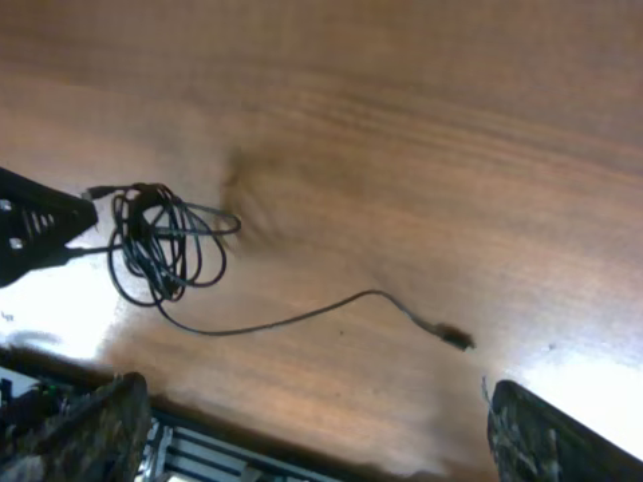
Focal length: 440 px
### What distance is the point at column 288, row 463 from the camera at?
426 mm

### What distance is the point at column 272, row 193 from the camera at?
408 mm

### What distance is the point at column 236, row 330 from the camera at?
436 mm

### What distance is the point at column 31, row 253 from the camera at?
234 mm

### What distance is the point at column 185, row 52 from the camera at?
407 mm

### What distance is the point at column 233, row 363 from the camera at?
442 mm

